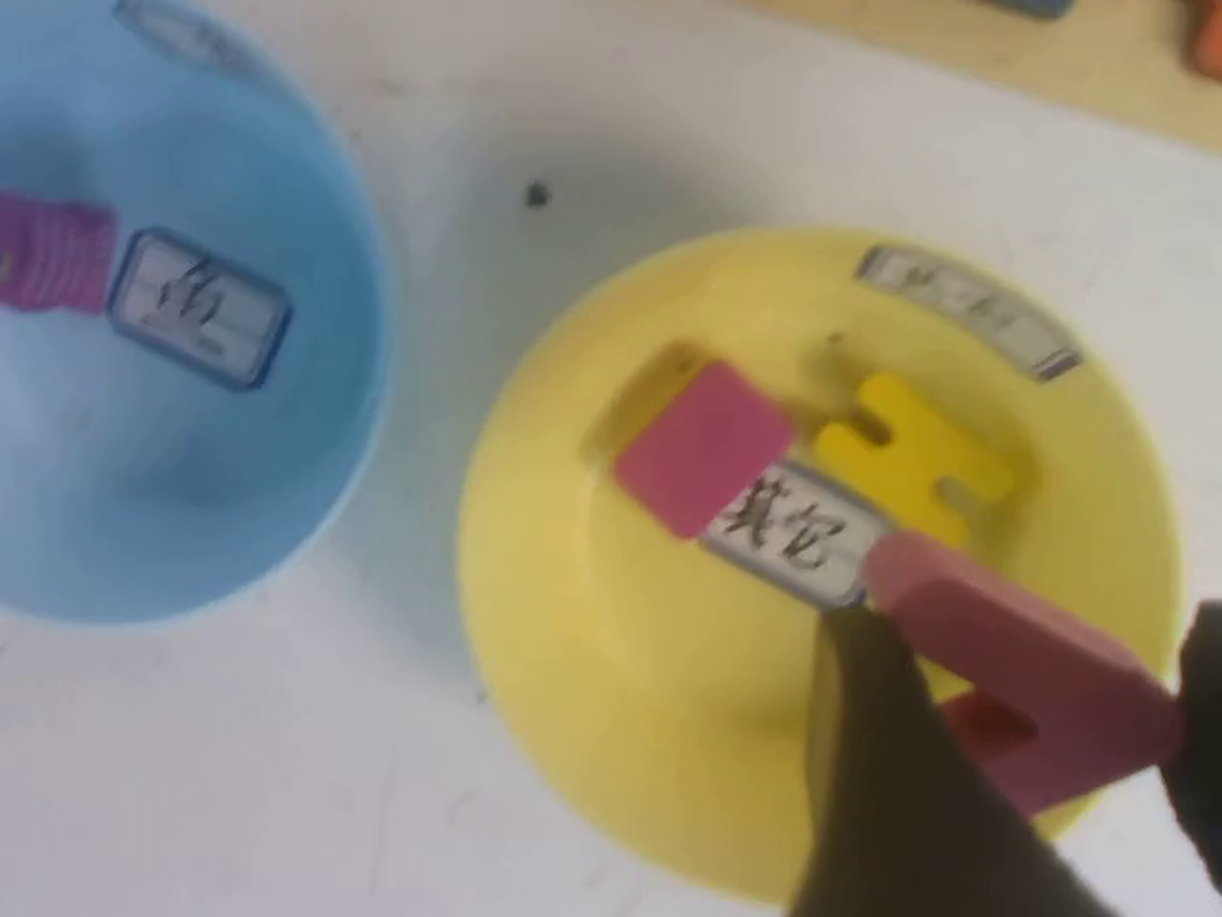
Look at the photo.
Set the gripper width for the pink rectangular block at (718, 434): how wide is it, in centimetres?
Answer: 2.2 centimetres
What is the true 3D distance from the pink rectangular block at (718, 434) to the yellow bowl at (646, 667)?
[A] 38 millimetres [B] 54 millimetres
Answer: B
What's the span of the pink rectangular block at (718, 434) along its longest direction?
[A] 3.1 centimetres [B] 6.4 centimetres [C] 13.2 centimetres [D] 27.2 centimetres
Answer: A
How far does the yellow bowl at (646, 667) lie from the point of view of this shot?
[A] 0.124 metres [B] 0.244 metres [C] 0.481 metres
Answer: B
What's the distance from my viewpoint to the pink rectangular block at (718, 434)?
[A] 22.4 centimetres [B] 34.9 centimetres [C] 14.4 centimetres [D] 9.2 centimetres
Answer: A
